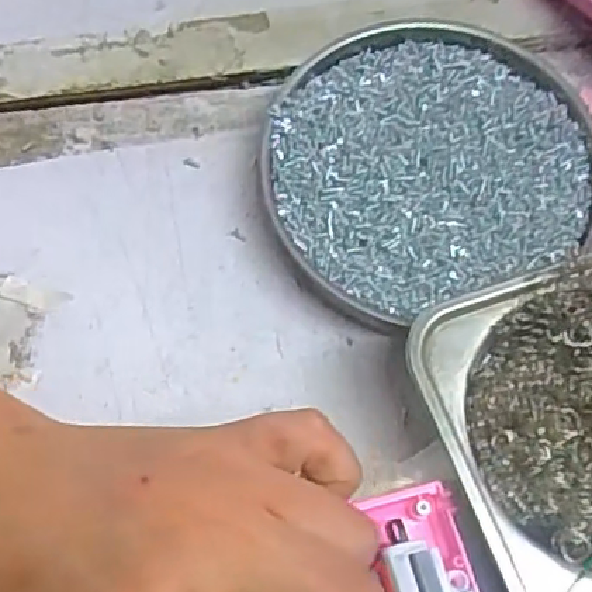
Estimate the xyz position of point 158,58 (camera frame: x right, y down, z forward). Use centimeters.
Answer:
(-6.1, -10.4, 36.1)

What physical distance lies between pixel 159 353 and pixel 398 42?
0.549 ft

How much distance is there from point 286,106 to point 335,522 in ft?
0.595

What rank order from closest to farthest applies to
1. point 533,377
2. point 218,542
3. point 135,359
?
1. point 218,542
2. point 533,377
3. point 135,359

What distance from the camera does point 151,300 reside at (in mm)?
326

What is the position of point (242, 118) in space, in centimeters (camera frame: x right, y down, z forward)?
(-2.4, -7.8, 36.0)

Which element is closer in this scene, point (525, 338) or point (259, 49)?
point (525, 338)

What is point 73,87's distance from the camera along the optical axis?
1.162ft

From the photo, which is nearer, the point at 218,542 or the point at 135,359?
the point at 218,542

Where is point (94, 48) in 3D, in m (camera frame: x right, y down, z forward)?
(-0.088, -0.108, 0.360)

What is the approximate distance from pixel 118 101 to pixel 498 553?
24.1cm

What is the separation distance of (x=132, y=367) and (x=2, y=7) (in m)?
0.179

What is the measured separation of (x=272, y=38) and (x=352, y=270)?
0.119m

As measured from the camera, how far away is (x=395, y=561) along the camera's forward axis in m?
0.243

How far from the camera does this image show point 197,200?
34.2cm

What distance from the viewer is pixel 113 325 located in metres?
0.320

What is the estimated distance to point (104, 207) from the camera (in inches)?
13.38

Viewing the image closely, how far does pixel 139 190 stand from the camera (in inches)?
13.54

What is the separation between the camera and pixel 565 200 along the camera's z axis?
32.8 centimetres

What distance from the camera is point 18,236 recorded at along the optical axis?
332 mm

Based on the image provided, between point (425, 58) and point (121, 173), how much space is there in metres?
0.137

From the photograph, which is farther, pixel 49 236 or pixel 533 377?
pixel 49 236

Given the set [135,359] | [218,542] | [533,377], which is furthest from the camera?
[135,359]
